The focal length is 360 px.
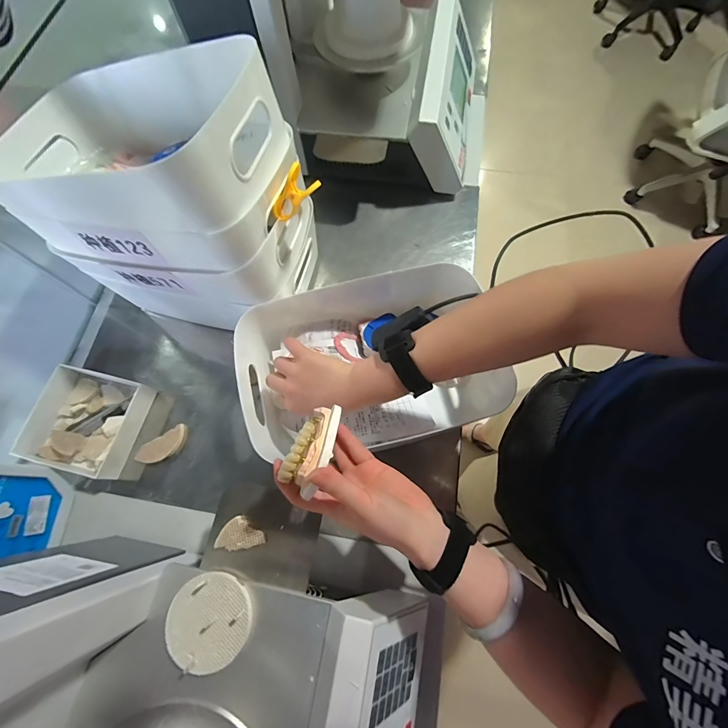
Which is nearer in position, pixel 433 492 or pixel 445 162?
pixel 445 162

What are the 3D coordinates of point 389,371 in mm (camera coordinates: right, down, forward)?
(25, 7, 348)

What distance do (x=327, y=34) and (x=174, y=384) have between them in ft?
1.88

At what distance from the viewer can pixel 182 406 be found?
20.56 inches

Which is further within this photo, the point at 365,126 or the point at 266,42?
the point at 365,126

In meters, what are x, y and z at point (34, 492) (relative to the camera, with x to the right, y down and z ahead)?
(-0.419, 0.163, 0.451)

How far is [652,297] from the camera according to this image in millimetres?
233

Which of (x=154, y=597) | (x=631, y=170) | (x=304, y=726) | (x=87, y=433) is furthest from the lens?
(x=631, y=170)

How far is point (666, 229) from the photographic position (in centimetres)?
151.0

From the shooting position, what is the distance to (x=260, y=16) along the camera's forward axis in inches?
17.19

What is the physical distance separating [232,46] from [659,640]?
1.952 ft

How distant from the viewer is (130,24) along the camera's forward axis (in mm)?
846

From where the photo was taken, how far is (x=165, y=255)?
14.92 inches

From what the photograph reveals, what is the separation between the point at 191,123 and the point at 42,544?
0.57 metres

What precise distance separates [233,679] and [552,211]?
6.270 feet

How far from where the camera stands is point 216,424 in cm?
51.3

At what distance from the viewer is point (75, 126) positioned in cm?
45.4

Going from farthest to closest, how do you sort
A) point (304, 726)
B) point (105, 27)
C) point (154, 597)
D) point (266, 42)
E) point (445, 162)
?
1. point (105, 27)
2. point (445, 162)
3. point (266, 42)
4. point (154, 597)
5. point (304, 726)

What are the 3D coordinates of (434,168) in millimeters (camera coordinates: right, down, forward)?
(115, -319, 579)

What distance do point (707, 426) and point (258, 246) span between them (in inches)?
15.95

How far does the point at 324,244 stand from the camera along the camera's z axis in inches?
23.84

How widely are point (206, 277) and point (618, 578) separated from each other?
1.491 feet

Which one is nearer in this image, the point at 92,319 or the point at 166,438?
the point at 166,438
